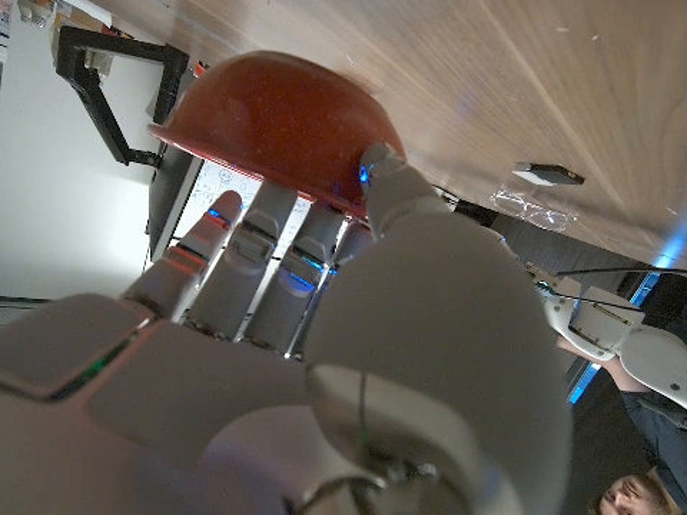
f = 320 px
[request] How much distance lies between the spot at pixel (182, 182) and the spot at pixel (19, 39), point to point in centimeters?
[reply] 184.8 cm
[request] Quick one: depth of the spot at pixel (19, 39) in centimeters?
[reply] 158.8 cm
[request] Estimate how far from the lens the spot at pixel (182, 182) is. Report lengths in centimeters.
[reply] 74.4 cm
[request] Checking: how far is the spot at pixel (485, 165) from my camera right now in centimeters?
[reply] 50.0 cm
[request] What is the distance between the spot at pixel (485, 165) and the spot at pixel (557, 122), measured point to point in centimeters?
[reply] 24.4 cm
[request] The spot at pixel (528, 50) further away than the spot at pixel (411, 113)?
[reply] nope
